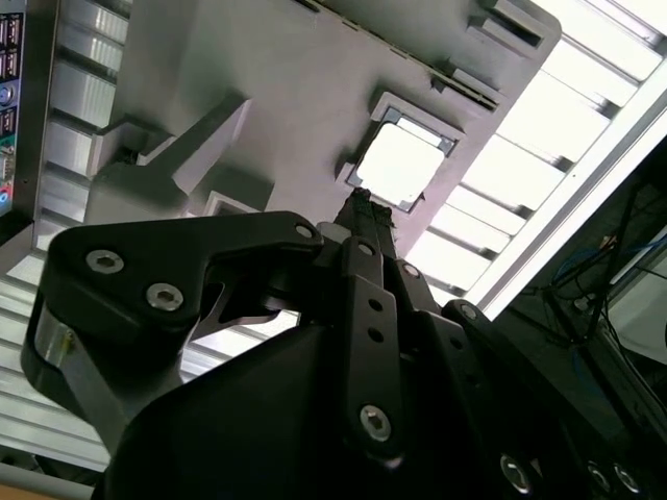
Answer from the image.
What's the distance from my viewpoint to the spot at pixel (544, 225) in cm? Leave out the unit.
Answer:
29.5
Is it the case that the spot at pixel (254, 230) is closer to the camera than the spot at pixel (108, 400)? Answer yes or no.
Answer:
No
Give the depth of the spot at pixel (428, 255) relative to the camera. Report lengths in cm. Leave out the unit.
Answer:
31.2
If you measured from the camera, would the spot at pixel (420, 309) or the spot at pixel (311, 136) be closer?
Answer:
spot at pixel (420, 309)
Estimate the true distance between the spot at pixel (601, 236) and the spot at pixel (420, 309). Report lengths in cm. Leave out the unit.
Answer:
135.2
